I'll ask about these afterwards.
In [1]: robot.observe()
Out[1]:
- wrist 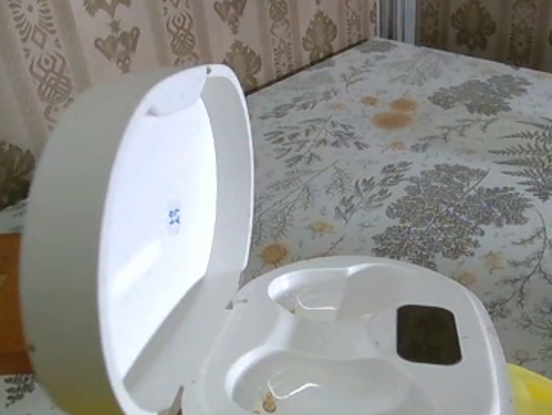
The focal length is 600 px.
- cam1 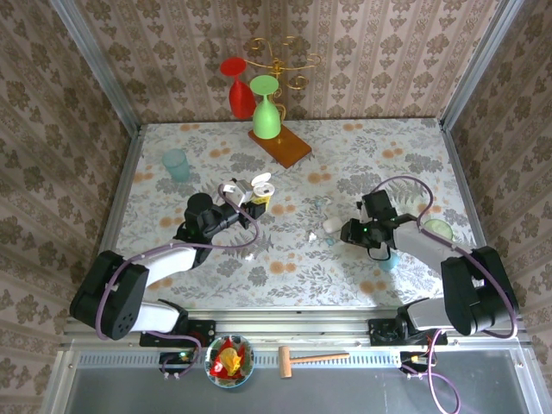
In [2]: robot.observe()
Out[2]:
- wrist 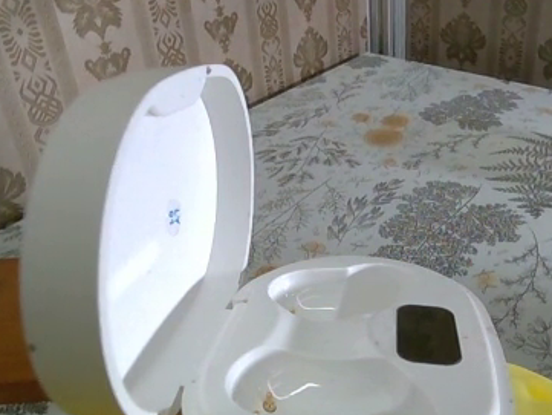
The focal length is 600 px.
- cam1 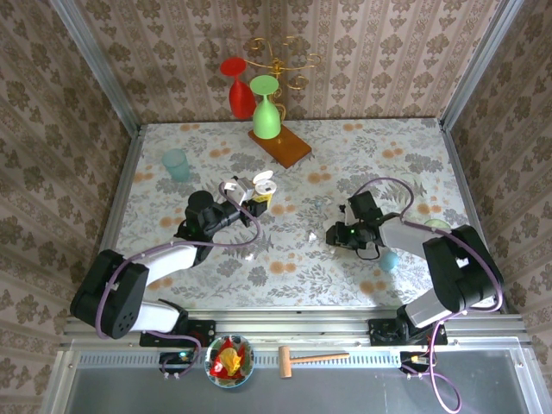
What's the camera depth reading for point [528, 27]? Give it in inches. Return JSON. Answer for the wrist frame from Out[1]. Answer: {"result_in": 28.4}
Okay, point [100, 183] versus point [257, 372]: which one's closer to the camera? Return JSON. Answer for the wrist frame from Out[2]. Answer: {"result": "point [100, 183]"}
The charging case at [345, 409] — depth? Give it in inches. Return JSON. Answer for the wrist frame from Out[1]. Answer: {"result_in": 2.7}
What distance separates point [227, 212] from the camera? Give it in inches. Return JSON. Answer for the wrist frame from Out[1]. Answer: {"result_in": 4.2}
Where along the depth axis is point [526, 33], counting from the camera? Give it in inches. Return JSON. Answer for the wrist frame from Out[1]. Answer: {"result_in": 28.6}
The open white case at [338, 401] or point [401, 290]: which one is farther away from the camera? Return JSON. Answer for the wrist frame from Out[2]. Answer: {"result": "point [401, 290]"}
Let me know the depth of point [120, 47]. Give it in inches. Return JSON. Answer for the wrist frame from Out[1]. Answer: {"result_in": 22.5}
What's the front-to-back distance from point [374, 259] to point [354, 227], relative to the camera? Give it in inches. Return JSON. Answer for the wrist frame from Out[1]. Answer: {"result_in": 13.8}
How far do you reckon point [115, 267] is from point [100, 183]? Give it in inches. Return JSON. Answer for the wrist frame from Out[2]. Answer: {"result_in": 1.0}
